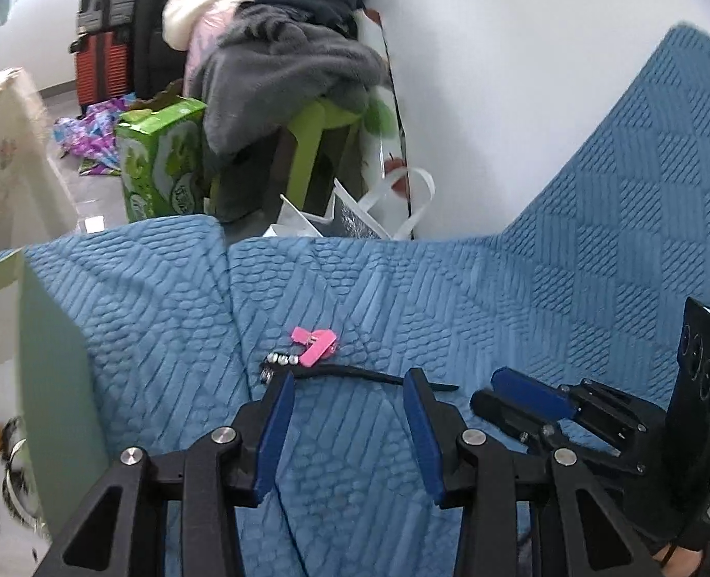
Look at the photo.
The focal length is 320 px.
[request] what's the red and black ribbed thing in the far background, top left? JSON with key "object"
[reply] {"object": "suitcase"}
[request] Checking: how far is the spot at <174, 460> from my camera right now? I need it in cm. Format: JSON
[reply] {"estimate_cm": 6.6}
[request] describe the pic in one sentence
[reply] Black gripper jaws with blue pads reach over a blue quilted cover where a small pink item and a thin black strap lie, with a green carton, a bag and draped cloth behind.
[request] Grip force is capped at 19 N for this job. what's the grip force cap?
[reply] 19 N
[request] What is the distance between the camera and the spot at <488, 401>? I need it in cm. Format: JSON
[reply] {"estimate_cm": 15.2}
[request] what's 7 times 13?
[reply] 91
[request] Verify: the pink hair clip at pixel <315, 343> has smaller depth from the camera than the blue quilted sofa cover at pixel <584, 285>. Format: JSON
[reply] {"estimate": true}
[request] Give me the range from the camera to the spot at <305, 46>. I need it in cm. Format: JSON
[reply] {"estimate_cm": 41.3}
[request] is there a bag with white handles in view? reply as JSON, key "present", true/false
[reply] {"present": true}
